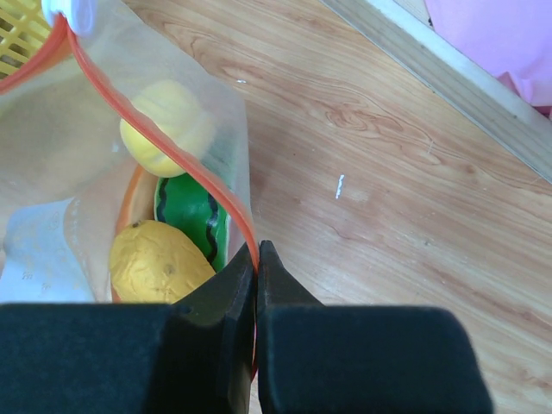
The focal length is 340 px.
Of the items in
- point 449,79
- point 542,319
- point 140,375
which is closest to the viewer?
point 140,375

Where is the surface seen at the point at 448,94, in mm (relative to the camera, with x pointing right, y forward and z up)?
(177, 336, 112)

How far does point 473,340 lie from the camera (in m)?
0.343

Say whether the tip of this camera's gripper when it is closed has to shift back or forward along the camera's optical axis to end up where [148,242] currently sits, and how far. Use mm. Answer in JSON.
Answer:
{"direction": "forward", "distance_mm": 53}

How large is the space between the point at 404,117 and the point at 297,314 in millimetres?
361

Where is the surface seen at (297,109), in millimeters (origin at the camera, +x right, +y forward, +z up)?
(25, 360, 103)

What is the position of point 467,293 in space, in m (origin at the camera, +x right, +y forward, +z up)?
(0.201, 0.345, -0.092)

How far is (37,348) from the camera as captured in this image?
0.031m

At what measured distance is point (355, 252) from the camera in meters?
0.354

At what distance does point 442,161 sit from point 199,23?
0.991ft

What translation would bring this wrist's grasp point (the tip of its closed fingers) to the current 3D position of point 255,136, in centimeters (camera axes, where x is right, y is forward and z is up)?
(-1.3, 21.4, 9.3)

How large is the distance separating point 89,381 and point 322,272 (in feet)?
1.111

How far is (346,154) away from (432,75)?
11.3cm

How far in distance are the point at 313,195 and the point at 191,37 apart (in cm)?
22.1

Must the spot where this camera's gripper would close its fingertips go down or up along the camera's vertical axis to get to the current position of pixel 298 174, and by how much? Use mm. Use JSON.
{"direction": "up", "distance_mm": 52}

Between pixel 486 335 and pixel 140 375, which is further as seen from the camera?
pixel 486 335

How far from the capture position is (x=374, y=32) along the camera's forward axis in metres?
0.336

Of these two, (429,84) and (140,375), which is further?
(429,84)

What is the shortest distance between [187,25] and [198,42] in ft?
0.079

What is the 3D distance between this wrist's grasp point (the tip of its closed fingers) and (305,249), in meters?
0.214

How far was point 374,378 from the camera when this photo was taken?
0.029m

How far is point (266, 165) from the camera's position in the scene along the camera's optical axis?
0.362 m

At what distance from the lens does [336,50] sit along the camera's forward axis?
35.8 centimetres

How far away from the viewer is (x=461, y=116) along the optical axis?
1.139 ft

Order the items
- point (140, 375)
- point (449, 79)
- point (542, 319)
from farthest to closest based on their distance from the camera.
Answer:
point (542, 319) → point (449, 79) → point (140, 375)

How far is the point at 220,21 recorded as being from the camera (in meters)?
0.368

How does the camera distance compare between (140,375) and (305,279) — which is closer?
(140,375)
